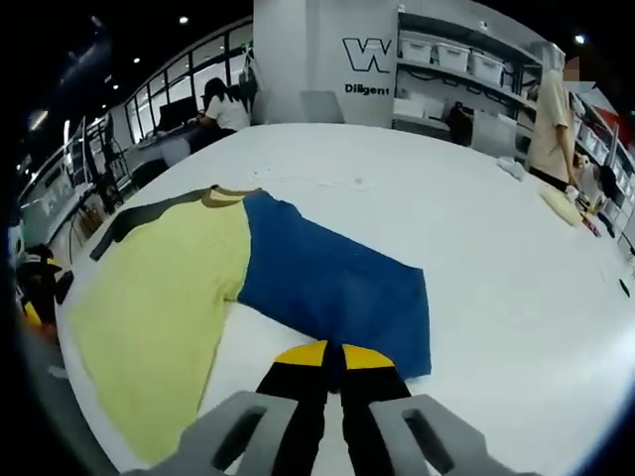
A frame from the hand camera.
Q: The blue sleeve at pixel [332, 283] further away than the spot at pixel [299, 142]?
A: No.
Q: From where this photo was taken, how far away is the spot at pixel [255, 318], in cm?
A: 18.6
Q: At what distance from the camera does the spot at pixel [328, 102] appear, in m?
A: 1.637
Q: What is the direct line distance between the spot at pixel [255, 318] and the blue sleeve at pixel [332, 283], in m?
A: 0.085
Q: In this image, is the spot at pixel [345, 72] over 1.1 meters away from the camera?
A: Yes.
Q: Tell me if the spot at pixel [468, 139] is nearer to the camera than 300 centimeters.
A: Yes.
